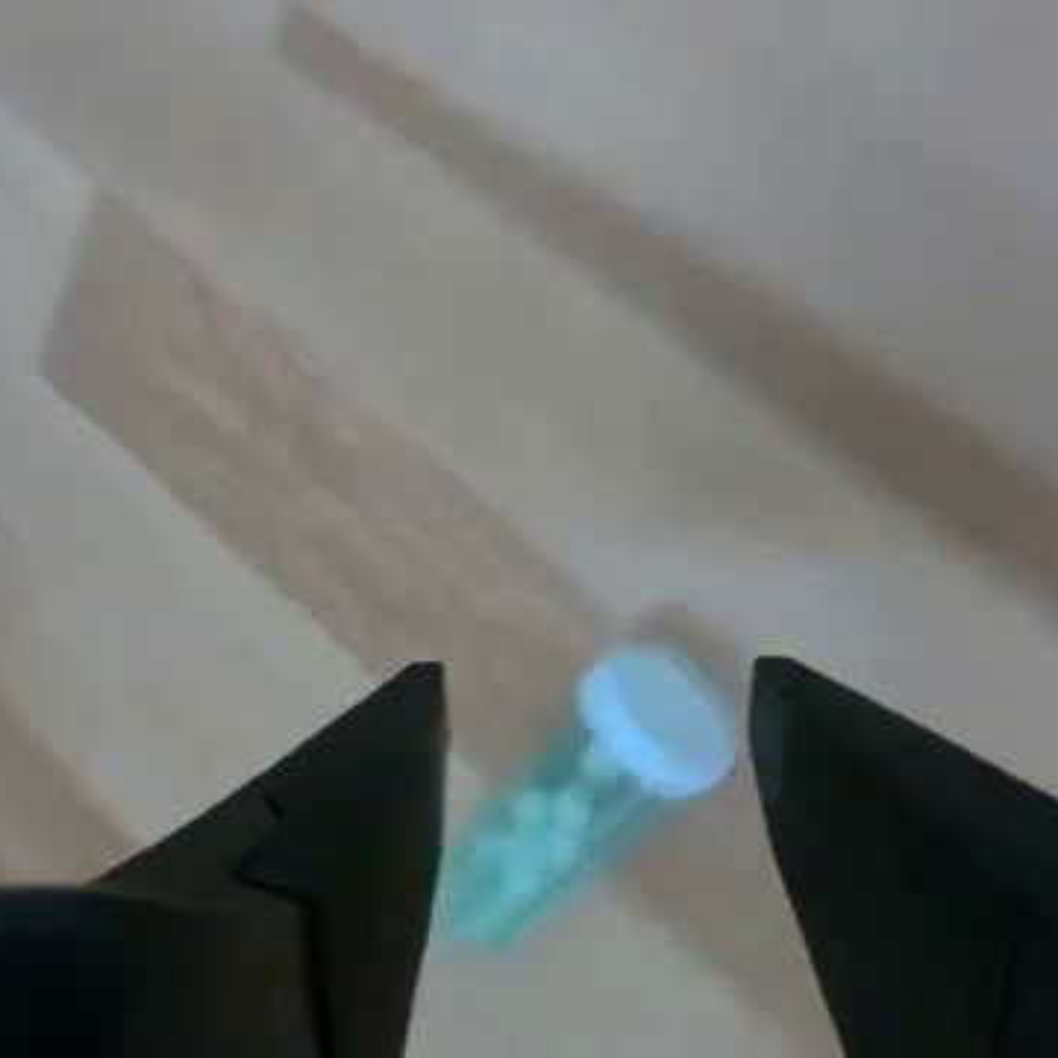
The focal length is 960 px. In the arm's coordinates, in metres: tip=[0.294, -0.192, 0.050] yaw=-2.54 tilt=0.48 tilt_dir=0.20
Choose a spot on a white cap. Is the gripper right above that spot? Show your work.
White cap: at (653, 721)
Where the gripper would land: (714, 600)
Offset right in the picture ≈ -0.005 m
Offset up in the picture ≈ -0.017 m
Picture right, in the arm's axes = (cos(yaw), sin(yaw)) = (cos(-2.54), sin(-2.54)) = (-0.824, -0.566)
Picture up, in the arm's axes = (-sin(yaw), cos(yaw)) = (0.566, -0.824)
Move = offset right × picture right + offset up × picture up = -0.005 × (-0.824, -0.566) + (-0.017) × (0.566, -0.824) = (-0.006, 0.017) m
Target = tip + move = (0.294, -0.192) + (-0.006, 0.017) = (0.288, -0.175) m
Distance to move = √((-0.006)² + 0.017²) = 0.018 m
Lined up (within 0.02 m)? 0.018 < 0.02, so yes
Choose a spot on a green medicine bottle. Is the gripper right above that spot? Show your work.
Green medicine bottle: at (556, 833)
Where the gripper would land: (714, 600)
Offset right in the picture ≈ -0.029 m
Offset up in the picture ≈ -0.047 m
Picture right, in the arm's axes = (cos(yaw), sin(yaw)) = (cos(-2.54), sin(-2.54)) = (-0.824, -0.566)
Picture up, in the arm's axes = (-sin(yaw), cos(yaw)) = (0.566, -0.824)
Move = offset right × picture right + offset up × picture up = -0.029 × (-0.824, -0.566) + (-0.047) × (0.566, -0.824) = (-0.003, 0.055) m
Target = tip + move = (0.294, -0.192) + (-0.003, 0.055) = (0.291, -0.137) m
Distance to move = √((-0.003)² + 0.055²) = 0.055 m
Lined up (within 0.02 m)? 0.055 ≥ 0.02, so no
